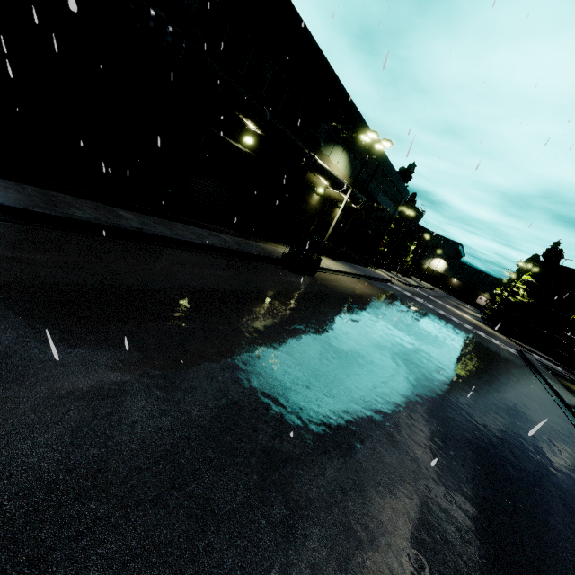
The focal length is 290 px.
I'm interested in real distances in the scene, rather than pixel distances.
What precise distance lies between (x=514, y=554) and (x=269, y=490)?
401cm

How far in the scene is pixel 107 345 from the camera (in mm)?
4465

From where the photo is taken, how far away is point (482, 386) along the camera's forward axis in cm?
1191

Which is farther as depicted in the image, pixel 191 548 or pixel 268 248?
pixel 268 248

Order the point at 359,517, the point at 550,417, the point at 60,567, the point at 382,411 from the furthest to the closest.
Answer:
the point at 550,417 > the point at 382,411 > the point at 359,517 > the point at 60,567

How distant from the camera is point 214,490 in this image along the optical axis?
10.4ft

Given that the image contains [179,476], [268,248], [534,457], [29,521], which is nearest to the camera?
[29,521]

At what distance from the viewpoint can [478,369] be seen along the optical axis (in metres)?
14.4

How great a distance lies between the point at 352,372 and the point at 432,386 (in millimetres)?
3540

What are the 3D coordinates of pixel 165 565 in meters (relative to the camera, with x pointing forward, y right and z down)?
(2.43, -1.03, 2.35)

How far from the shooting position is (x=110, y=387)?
379cm

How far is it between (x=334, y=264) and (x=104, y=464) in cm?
2376

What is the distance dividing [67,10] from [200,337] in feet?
35.3

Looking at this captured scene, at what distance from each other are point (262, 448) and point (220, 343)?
247cm

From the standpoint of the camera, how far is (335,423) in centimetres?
524

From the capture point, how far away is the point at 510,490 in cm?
582

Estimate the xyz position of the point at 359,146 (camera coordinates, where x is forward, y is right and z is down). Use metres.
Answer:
(23.72, 5.97, -11.60)

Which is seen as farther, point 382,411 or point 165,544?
point 382,411

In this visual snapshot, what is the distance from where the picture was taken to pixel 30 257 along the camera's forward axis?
225 inches

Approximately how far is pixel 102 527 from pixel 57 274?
485 centimetres

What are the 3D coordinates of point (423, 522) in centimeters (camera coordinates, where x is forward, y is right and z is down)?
(408, 193, 333)

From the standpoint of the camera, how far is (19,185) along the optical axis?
8.32m

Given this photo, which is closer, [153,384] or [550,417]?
[153,384]
